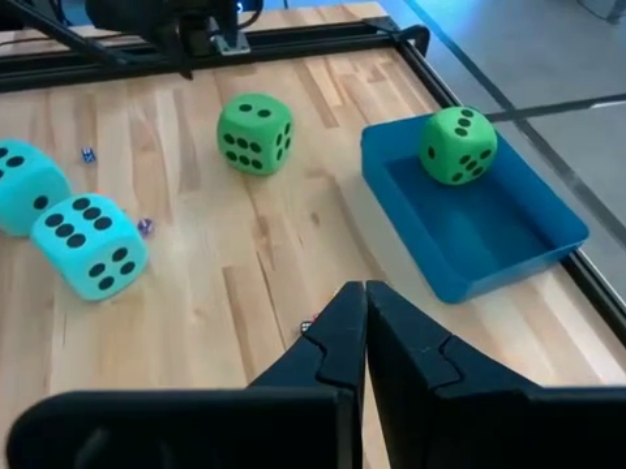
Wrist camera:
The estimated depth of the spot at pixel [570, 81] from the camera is 231.2 cm.
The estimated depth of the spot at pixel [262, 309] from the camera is 46.9 cm.
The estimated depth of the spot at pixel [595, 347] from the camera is 45.3 cm.
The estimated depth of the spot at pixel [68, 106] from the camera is 66.4 cm.
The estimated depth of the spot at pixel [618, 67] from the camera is 242.3 cm.
